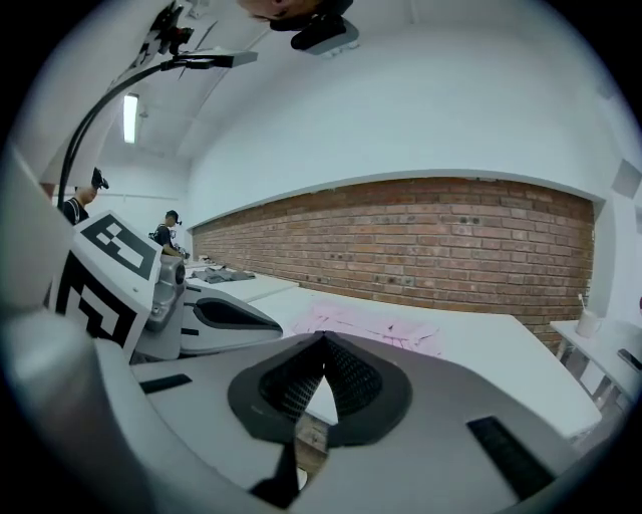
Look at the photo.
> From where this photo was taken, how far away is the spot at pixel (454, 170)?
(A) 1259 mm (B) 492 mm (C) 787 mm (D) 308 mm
D
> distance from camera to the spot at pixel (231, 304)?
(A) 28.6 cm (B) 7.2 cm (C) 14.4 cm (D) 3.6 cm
C
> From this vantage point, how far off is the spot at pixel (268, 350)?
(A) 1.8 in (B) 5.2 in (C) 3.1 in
C
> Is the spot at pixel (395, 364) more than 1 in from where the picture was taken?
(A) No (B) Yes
B
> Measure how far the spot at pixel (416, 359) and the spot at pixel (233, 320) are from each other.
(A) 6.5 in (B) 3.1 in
A
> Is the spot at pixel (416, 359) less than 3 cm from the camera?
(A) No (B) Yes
A
